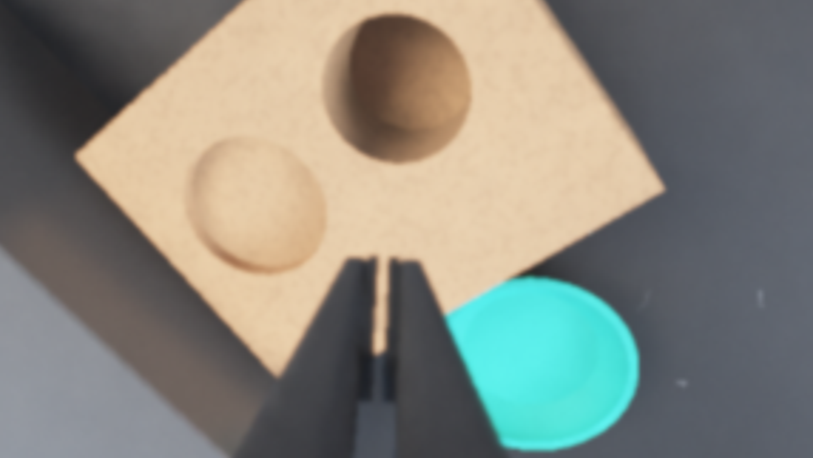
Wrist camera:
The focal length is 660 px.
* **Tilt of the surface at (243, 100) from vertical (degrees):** 90°
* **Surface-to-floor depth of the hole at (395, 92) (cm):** 2.8 centimeters
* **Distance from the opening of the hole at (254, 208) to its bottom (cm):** 0.5 centimeters
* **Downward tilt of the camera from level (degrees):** 64°
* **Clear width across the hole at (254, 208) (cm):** 3.7 centimeters
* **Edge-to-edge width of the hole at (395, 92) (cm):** 3.3 centimeters
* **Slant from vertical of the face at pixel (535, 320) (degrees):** 90°
